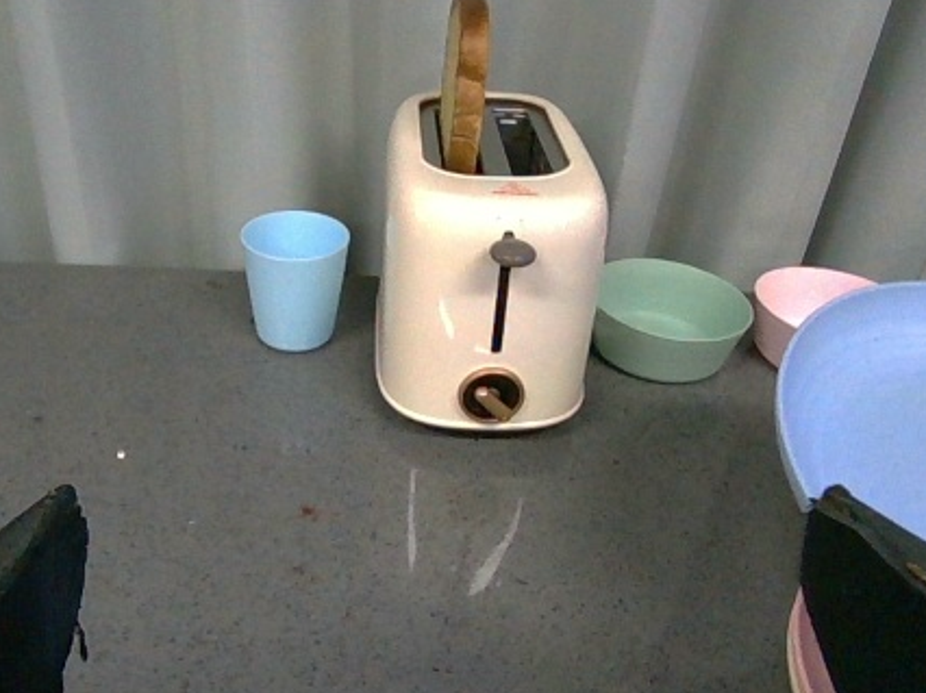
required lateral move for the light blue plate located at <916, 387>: right
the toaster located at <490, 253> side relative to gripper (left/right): right
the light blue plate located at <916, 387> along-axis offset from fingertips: 23.7 centimeters
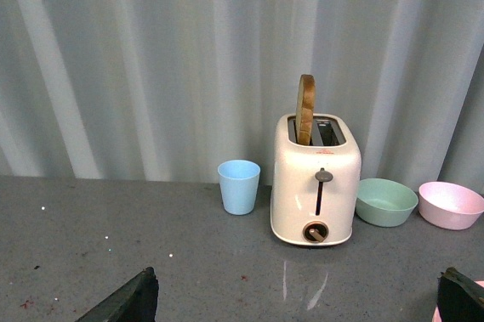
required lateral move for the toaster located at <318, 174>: right
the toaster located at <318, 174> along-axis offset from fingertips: 35.5 centimeters
